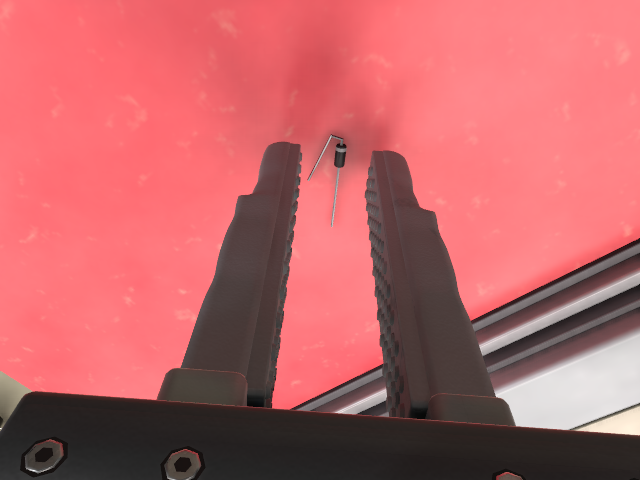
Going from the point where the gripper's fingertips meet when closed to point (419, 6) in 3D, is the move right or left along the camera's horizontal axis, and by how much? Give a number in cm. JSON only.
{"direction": "right", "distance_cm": 2.6}

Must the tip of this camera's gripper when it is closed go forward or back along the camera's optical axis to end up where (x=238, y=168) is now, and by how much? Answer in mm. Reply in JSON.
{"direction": "forward", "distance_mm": 19}

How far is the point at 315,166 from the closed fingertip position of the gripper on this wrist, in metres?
0.02

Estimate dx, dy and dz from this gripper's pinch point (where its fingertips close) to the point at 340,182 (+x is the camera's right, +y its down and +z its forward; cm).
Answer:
(0.3, 0.2, 2.1)

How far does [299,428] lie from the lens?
0.06 meters

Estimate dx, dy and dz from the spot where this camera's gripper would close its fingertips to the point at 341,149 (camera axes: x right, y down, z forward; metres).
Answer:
(0.003, -0.009, 0.010)

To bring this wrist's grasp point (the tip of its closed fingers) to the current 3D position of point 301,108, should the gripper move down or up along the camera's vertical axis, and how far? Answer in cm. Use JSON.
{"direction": "up", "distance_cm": 2.2}

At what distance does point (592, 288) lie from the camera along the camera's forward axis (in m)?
0.20

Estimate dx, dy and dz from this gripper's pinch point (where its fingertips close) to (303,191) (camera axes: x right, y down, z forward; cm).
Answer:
(-1.1, 0.5, 2.4)

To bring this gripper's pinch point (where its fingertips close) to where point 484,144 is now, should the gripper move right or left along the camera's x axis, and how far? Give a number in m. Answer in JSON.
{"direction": "right", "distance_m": 0.054}

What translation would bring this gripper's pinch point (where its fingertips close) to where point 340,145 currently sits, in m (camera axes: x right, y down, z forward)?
(0.003, -0.010, 0.011)

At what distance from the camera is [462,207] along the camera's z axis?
19.3 cm

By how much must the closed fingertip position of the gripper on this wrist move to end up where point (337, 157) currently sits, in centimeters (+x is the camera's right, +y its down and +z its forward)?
(0.2, -0.6, 1.2)

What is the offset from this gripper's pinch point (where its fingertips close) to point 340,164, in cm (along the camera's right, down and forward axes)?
(0.3, -0.4, 1.3)

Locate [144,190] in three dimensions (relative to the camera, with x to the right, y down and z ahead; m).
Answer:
(-0.067, -0.019, 0.192)

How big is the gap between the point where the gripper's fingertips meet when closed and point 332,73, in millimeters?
32

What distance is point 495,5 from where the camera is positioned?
15.4cm
